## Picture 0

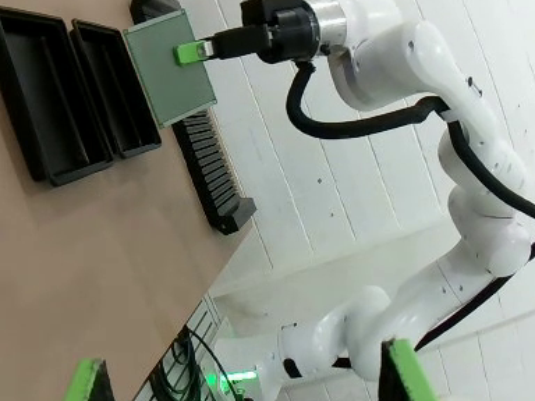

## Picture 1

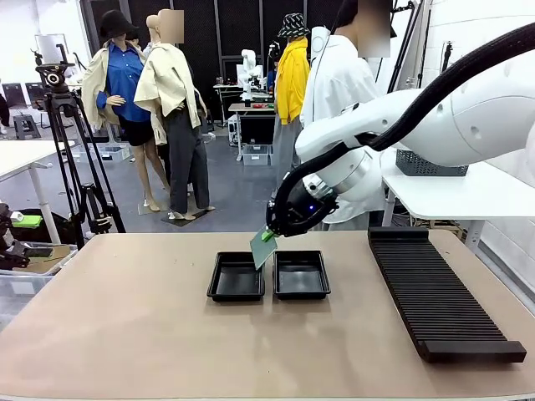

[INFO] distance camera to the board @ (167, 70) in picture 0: 547 mm.
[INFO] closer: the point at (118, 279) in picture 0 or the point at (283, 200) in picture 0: The point at (118, 279) in picture 0.
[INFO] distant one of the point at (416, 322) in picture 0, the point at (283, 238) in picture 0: The point at (283, 238) in picture 0.
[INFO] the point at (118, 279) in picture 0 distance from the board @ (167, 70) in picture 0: 241 mm.
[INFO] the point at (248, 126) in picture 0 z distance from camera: 2092 mm.
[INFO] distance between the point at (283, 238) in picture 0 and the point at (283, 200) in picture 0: 162 mm.
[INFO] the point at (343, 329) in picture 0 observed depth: 1008 mm.
